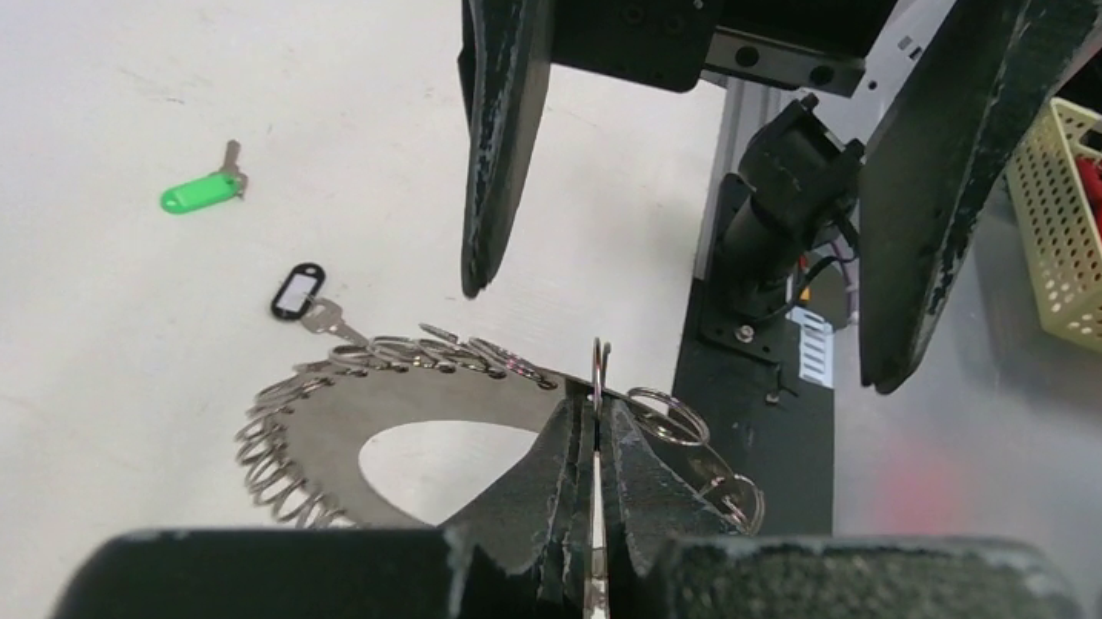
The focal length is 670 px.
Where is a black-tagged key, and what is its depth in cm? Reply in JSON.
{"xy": [302, 294], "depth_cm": 41.0}
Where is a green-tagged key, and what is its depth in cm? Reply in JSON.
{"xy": [199, 191], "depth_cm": 42.8}
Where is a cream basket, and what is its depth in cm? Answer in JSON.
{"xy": [1075, 286], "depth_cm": 61.5}
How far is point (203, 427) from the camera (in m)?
0.352
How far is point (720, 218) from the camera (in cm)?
55.8
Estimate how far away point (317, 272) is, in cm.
42.1
